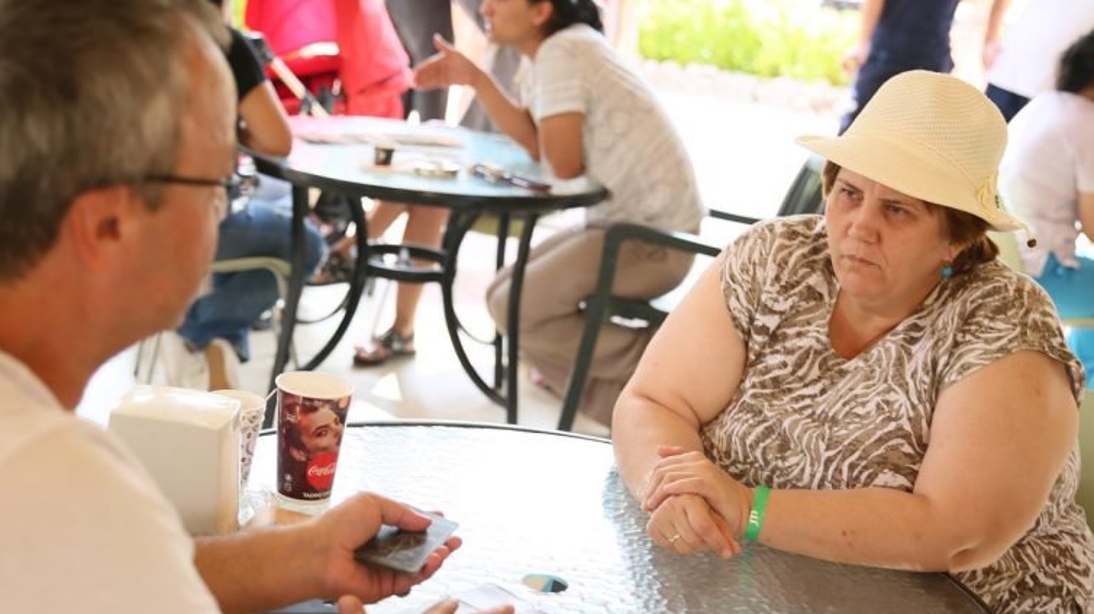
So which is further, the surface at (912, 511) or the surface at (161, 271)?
The surface at (912, 511).
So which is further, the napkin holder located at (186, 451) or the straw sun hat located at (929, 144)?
The straw sun hat.
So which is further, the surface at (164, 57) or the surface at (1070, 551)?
The surface at (1070, 551).
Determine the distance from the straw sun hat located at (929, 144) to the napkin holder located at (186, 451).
Around 1.00 metres.
